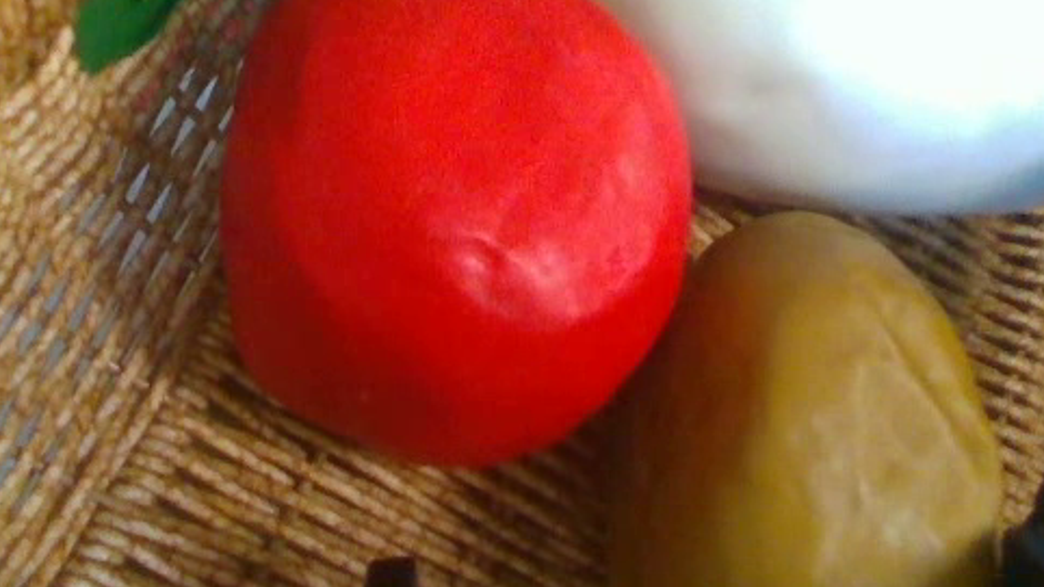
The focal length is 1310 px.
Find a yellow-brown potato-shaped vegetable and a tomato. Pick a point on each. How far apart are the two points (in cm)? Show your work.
Yellow-brown potato-shaped vegetable: at (804, 507), depth ≈ 18.1 cm
Tomato: at (458, 187), depth ≈ 16.6 cm
Offset across the image ≈ 6.4 cm
Depth offset = 18.1 - 16.6 = 1.5 cm
Distance = √(offset across the image² + depth offset²) = √(6.4² + 1.5²) = 6.6 cm
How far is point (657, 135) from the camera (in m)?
0.183
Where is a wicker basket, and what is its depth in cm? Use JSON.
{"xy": [50, 529], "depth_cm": 20.1}
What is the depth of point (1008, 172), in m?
0.226
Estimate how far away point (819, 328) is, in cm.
18.9
